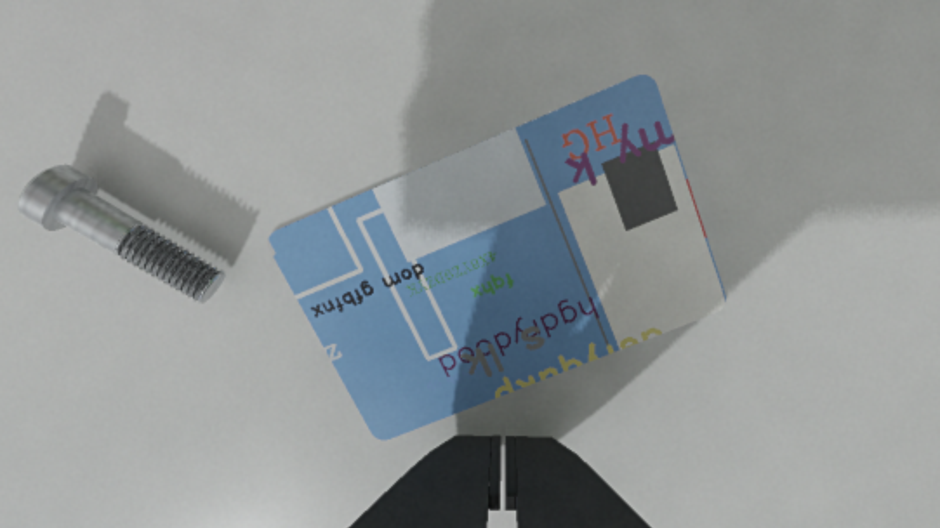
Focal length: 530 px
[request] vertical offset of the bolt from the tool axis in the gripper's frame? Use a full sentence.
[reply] To line the gripper up with the bolt in its own frame, it must move 2.1 inches up.
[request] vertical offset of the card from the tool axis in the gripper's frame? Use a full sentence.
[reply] To line the gripper up with the card in its own frame, it must move 1.7 inches up.
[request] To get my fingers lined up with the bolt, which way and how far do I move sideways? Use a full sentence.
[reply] For the fingers to line up with the bolt, the hand should shift 2.9 inches left.
